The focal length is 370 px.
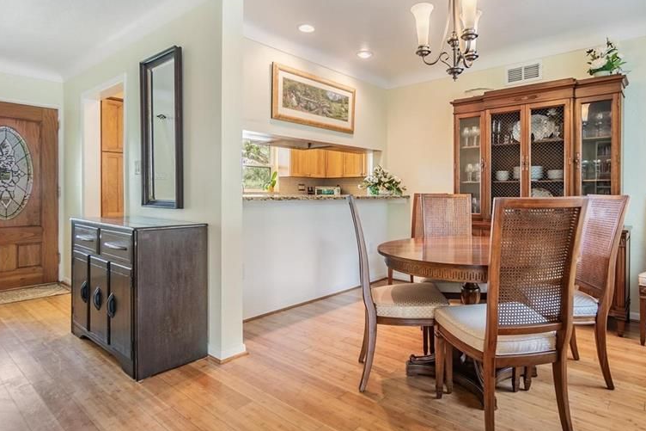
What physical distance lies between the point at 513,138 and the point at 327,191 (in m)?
2.35

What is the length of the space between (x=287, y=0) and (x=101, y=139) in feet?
9.48

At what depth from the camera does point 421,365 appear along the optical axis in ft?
7.33

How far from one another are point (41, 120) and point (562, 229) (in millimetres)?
5389

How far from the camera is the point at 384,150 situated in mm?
4756

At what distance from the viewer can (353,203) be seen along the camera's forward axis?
210 cm

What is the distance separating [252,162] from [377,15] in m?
3.17

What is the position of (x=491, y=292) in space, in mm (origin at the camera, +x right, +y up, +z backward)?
(688, -308, -1448)

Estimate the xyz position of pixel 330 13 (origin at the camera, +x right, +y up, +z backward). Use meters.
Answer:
(0.07, 1.62, -2.94)

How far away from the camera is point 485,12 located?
2.82m

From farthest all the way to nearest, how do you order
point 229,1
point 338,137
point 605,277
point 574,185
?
point 338,137 → point 574,185 → point 229,1 → point 605,277

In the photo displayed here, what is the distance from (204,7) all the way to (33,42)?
230 cm

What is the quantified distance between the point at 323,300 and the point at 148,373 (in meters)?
1.81

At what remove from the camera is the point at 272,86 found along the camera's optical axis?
11.2 ft

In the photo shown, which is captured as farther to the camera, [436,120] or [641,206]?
[436,120]

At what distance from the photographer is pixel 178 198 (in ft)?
9.17

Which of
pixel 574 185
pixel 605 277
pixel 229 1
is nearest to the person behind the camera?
pixel 605 277

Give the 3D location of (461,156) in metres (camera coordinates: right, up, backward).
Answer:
(1.48, 0.63, -3.77)

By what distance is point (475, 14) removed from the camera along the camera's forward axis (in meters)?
1.87

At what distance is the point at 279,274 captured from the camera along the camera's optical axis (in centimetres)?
351

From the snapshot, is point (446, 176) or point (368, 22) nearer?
point (368, 22)

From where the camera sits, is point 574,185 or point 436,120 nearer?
point 574,185

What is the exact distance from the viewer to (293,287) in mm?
3630
